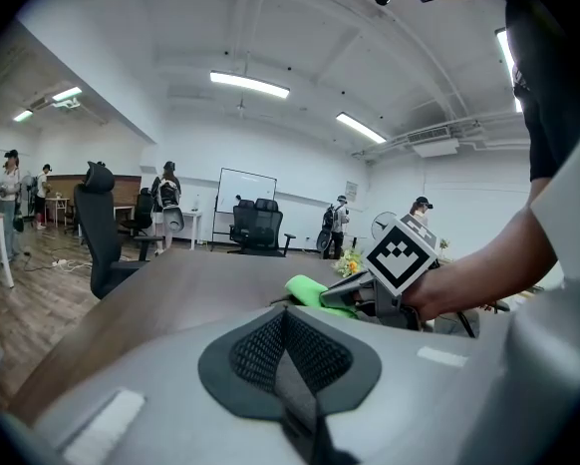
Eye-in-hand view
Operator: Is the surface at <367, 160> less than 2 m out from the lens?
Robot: no
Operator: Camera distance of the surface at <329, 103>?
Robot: 2.41 m
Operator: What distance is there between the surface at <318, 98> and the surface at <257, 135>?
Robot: 1.53 m
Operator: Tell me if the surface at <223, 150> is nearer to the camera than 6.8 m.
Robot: yes
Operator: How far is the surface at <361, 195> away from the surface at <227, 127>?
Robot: 4.06 m
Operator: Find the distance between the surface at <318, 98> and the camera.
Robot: 2.32 m
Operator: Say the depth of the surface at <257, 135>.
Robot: 3.06 m
